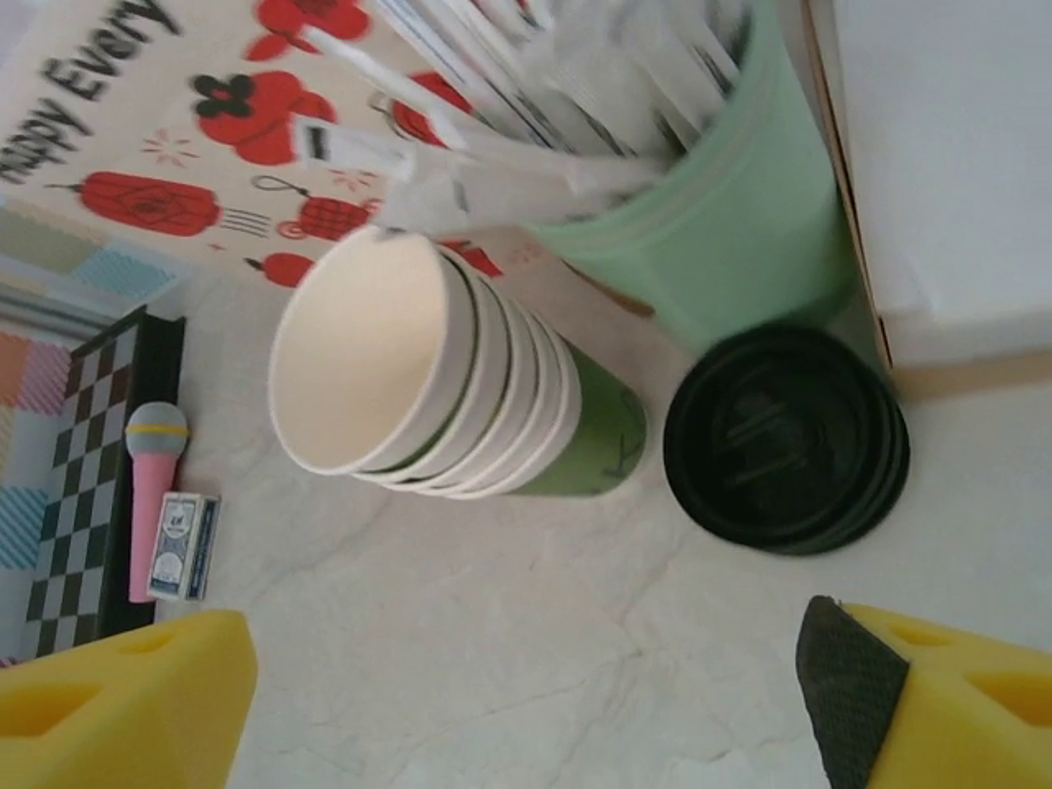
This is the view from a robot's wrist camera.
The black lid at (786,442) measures 9.3 centimeters across.
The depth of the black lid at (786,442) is 27.3 centimeters.
